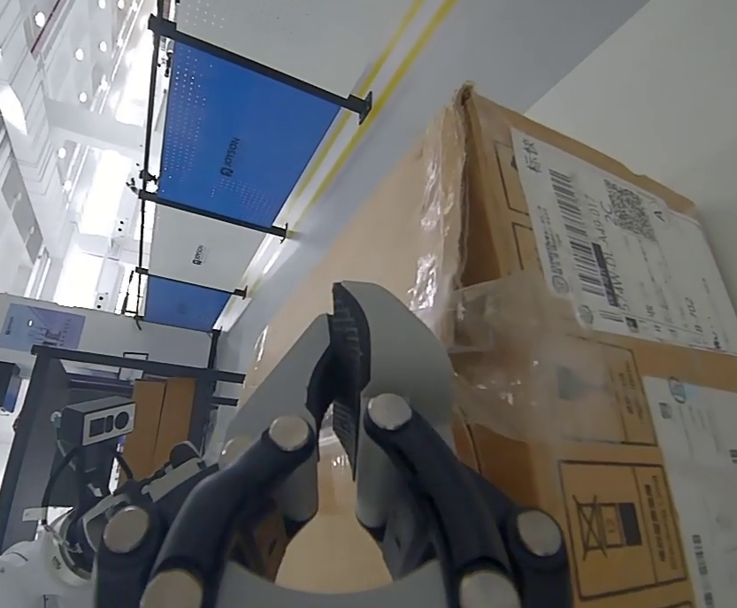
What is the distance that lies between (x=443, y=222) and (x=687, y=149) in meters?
0.205

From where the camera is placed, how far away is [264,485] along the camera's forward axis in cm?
7.2

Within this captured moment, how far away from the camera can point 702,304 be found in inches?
6.68

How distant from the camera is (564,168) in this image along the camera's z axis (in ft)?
0.506

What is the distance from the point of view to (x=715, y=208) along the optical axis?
0.228 meters

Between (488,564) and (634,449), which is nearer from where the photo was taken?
(488,564)

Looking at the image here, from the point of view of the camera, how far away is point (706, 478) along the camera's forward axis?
0.434 ft

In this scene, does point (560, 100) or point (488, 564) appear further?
point (560, 100)

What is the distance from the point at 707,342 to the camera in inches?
6.33

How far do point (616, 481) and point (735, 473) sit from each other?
0.065m

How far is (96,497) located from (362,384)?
40.9 cm

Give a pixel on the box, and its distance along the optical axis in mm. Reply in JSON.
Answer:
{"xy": [618, 242], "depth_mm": 153}

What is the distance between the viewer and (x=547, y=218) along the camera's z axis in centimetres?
13.6

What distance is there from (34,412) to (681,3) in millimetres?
1117

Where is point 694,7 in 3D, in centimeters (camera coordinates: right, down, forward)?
(20.0, -18.0, 24.8)

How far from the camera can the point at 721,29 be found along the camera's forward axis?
232 mm

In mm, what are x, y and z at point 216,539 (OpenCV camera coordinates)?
(-23, 35, 62)

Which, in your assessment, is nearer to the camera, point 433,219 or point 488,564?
point 488,564
